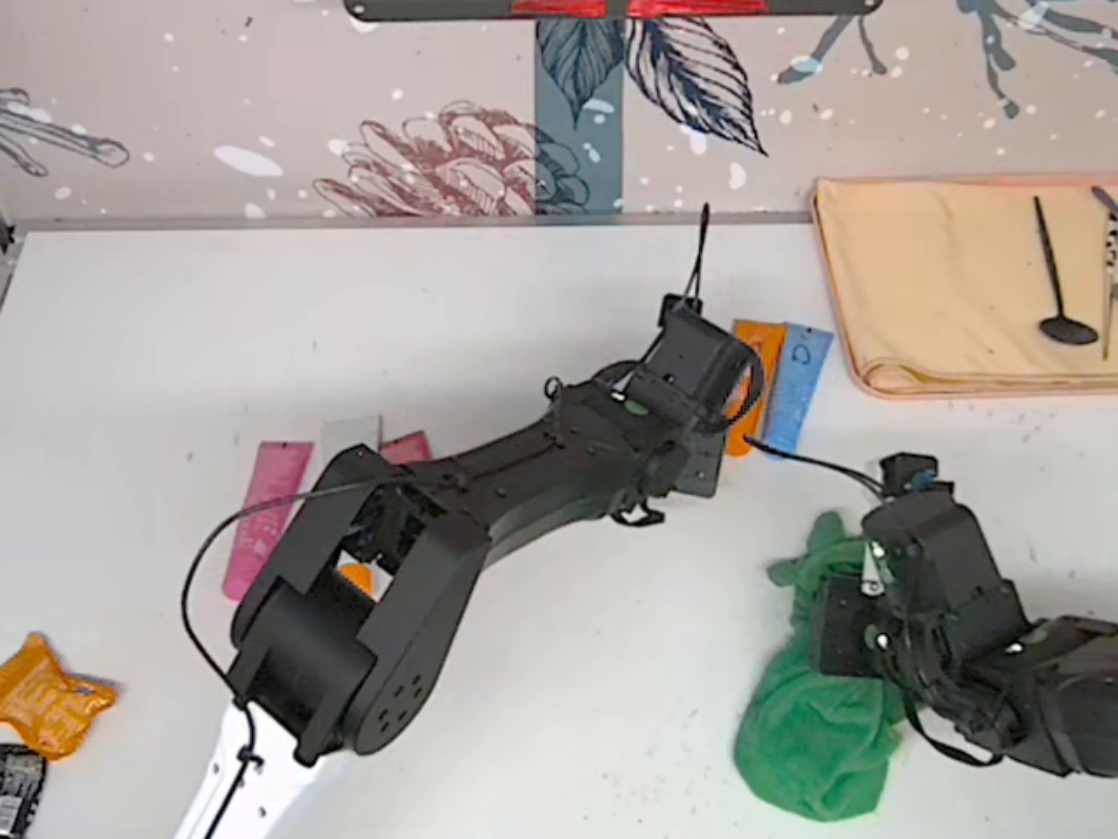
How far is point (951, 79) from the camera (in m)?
1.175
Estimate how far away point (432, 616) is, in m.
0.603
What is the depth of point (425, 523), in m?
0.641
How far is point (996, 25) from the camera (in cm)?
114.9
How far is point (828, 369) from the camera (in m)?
1.118
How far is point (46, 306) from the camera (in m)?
1.183
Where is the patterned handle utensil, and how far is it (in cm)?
(1115, 221), 122.4 cm
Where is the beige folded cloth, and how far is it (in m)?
(938, 284), 1.183 m
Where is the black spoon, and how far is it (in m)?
(1066, 329), 1.135 m
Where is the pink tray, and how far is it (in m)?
(1069, 284), 1.175 m
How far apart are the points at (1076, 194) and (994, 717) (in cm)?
73.0
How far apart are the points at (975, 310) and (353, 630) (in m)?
0.747
